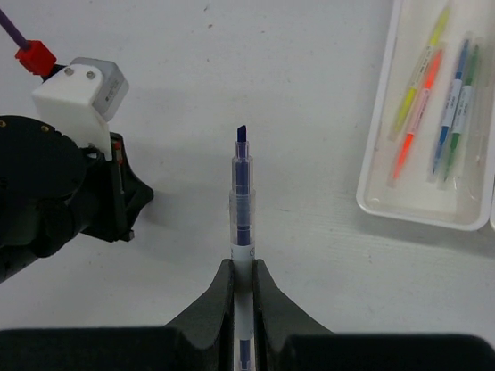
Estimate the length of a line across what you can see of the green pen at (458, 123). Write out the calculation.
Real size ≈ 13.8 cm
Edge pixels: (444, 181), (478, 45)
Size in the image = √((478 − 444)² + (181 − 45)²) = 140 px
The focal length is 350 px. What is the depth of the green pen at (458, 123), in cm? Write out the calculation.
Depth = focal length × real size / size in the image = 350 × 13.8 / 140 = 34.5 cm
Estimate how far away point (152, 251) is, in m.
0.402
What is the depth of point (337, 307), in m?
0.338
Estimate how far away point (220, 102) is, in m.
0.411
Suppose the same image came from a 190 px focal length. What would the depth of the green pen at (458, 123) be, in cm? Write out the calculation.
Depth = focal length × real size / size in the image = 190 × 13.8 / 140 = 18.7 cm
